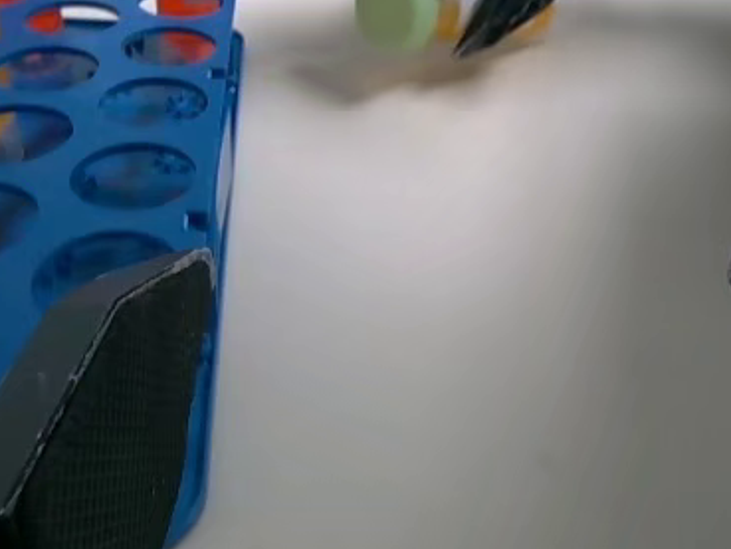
Looking through the camera, the surface at (x=308, y=64) is about 34 cm away.
Measured from the camera, the surface at (x=319, y=52) is 35 cm away.
Measured in 3D, the distance from the surface at (x=319, y=52) to the surface at (x=248, y=280) is 15 cm.
